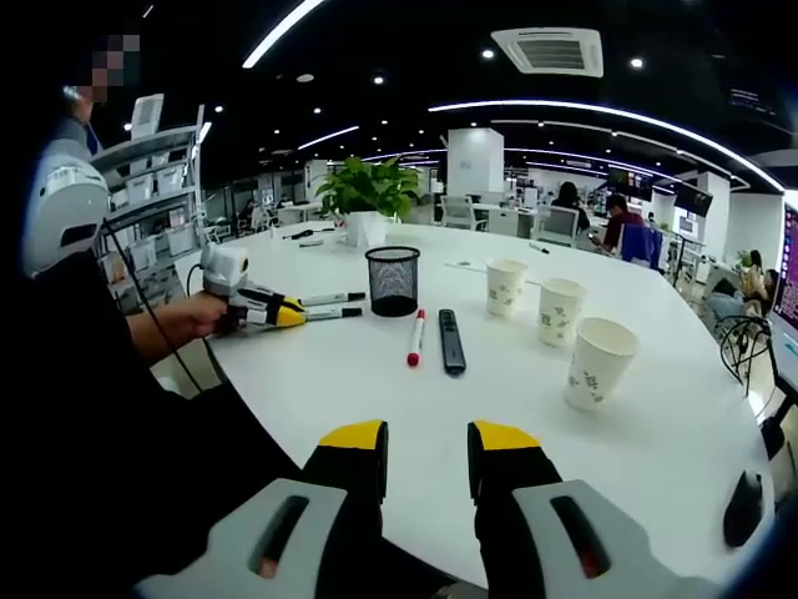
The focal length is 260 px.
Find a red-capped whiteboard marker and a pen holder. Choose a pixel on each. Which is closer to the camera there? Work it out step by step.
Red-capped whiteboard marker: at (414, 356), depth ≈ 30.8 cm
Pen holder: at (394, 262), depth ≈ 38.8 cm
Depths: 30.8 < 38.8
Closer: red-capped whiteboard marker
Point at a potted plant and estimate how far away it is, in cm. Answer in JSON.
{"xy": [367, 192], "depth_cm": 79.0}
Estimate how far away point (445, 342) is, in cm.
33.6
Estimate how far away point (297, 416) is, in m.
0.227
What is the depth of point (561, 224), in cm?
233.1
